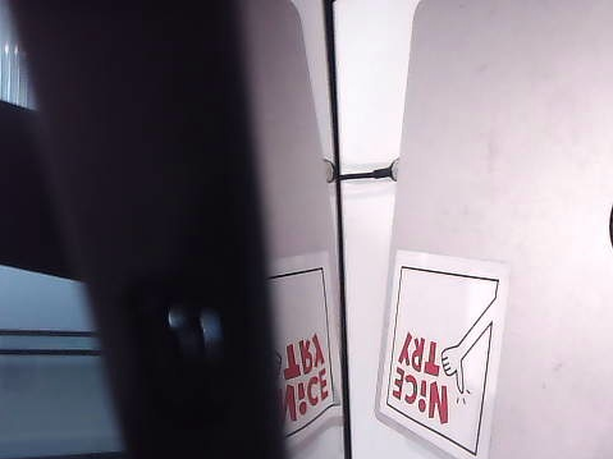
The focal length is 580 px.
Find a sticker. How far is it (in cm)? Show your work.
Position in the image: (448, 301)
Opposite edges: (431, 443), (453, 258)
Span in the image = √((453 - 431)² + (443 - 258)²) = 186 px
Actual span ≈ 9.0 cm
Distance = focal length · actual span / span in the image = 580 · 9.0 / 186 = 28.1 cm
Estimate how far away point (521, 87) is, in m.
0.237
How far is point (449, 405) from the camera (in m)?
0.270
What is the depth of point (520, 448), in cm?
23.1
